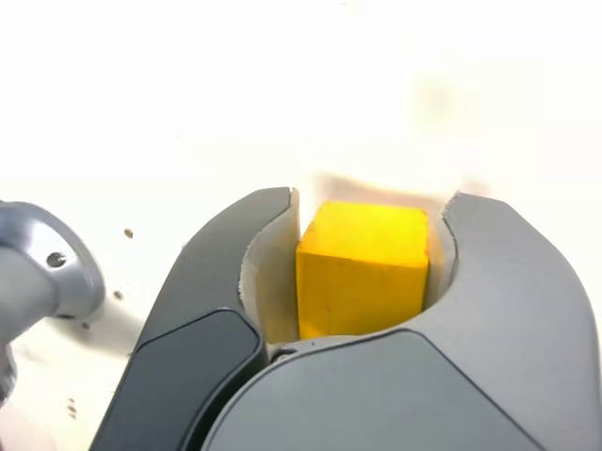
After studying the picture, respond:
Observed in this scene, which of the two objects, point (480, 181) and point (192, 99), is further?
point (192, 99)

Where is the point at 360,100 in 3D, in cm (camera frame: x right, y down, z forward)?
(2.6, -5.5, 16.1)

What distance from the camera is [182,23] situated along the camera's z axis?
170 millimetres

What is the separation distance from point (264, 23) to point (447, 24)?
0.075 metres

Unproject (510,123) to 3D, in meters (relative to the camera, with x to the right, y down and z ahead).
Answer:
(0.084, -0.041, 0.147)

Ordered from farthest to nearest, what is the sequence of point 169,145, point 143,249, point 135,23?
point 143,249 > point 169,145 > point 135,23

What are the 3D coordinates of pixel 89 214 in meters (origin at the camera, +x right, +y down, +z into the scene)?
(-0.146, -0.008, 0.252)

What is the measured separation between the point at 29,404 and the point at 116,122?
44.3 cm

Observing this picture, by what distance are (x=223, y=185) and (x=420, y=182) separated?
0.342ft

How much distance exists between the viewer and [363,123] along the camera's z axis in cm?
16.5

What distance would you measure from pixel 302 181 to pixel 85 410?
404 millimetres

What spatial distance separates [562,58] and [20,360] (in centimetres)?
53.2

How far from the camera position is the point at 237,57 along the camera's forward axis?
16.9cm

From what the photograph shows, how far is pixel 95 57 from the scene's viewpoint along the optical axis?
0.634 ft

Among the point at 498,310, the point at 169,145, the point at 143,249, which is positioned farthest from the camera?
the point at 143,249

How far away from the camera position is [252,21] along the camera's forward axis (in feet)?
0.524

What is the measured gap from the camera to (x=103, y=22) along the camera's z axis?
0.598 feet

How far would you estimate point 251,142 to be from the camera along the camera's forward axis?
187 mm

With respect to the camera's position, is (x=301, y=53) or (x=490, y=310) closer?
(x=490, y=310)

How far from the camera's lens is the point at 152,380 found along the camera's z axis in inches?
2.48

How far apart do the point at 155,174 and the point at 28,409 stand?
449 mm

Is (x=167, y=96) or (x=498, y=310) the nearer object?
(x=498, y=310)

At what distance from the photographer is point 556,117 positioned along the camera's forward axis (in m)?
0.141
